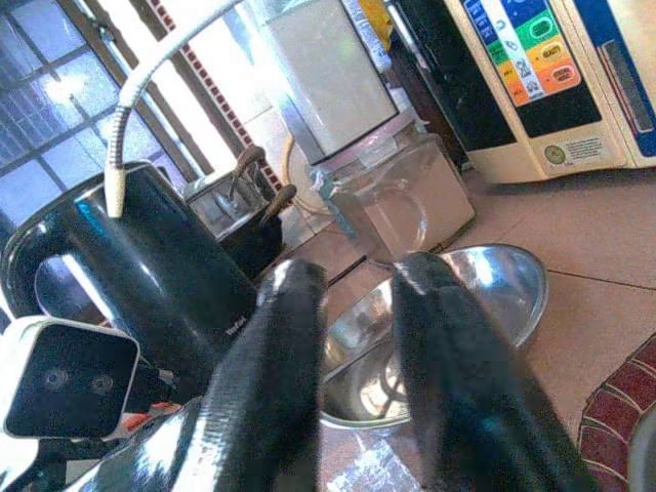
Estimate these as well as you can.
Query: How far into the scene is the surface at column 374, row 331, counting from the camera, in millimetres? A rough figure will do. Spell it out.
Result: three hundred fifty-three millimetres
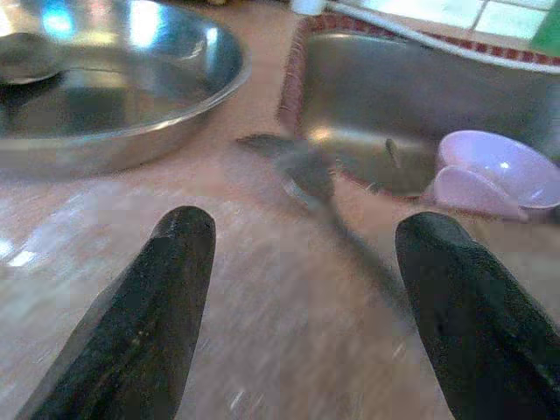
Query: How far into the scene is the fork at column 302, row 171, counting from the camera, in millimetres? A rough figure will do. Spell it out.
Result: one hundred seventy-six millimetres
